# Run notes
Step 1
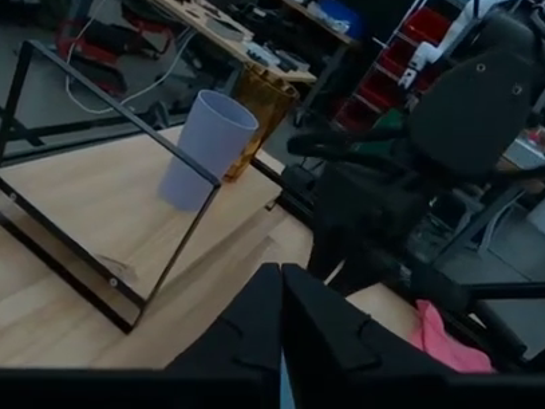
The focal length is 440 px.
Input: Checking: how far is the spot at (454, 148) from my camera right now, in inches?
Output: 10.7
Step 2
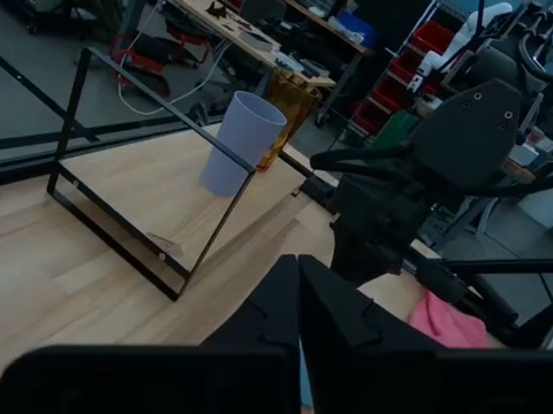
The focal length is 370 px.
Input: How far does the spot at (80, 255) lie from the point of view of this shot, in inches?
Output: 14.9
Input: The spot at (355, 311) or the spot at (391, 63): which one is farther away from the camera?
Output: spot at (391, 63)
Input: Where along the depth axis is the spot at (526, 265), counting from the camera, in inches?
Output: 26.4
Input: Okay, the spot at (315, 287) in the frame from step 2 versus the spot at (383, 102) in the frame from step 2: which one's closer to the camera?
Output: spot at (315, 287) in the frame from step 2
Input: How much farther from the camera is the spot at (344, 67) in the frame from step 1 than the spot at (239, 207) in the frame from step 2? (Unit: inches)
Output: 146.4
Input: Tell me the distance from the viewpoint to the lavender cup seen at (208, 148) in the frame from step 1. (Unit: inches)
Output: 18.7
